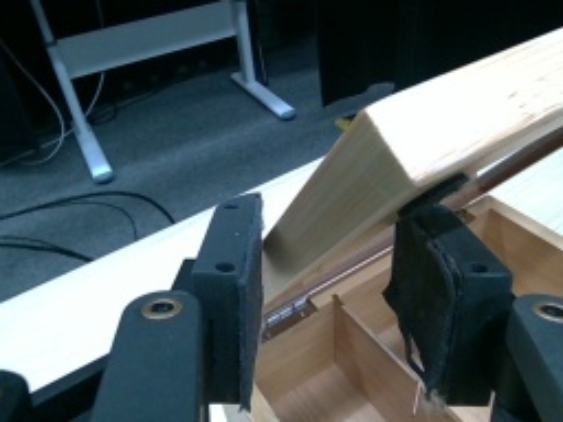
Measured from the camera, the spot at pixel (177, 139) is 1.91 m away.
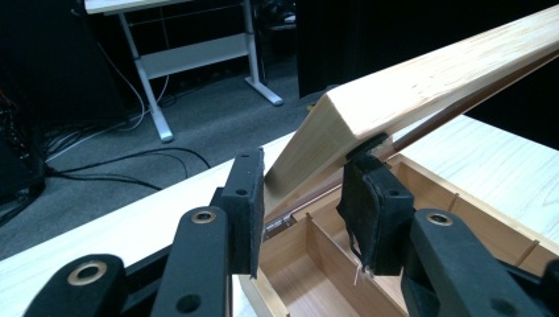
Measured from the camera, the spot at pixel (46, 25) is 1.39 m away.
